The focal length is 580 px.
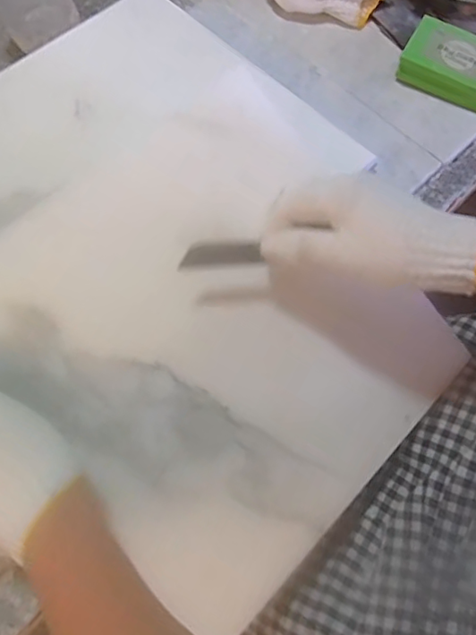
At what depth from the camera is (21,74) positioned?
518 millimetres

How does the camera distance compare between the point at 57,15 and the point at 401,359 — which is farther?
the point at 57,15

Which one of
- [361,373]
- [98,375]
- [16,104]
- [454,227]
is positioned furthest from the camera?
[16,104]

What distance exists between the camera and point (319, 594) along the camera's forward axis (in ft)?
1.538

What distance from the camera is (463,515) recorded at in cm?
42.5

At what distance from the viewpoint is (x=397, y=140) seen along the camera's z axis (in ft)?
1.596

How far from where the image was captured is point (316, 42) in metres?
0.530

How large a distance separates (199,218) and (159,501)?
19.0 centimetres

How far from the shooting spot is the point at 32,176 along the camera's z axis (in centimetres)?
47.4

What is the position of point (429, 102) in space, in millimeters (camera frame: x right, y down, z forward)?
(177, -199, 497)

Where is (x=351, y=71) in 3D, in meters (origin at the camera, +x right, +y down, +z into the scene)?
(0.108, -0.234, 0.512)

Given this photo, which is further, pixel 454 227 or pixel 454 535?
pixel 454 535

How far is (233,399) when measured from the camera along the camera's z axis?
1.396ft

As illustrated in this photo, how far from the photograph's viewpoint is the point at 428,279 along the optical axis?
1.130ft

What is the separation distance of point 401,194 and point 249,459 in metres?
0.211

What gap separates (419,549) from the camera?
0.436 meters

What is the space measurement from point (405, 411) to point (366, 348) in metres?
0.057

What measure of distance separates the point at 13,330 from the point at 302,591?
28.7 cm

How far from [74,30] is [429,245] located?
1.309ft

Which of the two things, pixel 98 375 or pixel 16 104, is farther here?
pixel 16 104

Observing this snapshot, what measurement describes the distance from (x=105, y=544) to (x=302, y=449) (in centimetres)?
15.5

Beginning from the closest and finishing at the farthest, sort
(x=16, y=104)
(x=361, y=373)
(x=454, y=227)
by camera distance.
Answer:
(x=454, y=227) < (x=361, y=373) < (x=16, y=104)

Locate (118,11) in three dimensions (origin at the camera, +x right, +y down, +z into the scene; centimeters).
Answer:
(-11.4, -29.4, 53.0)
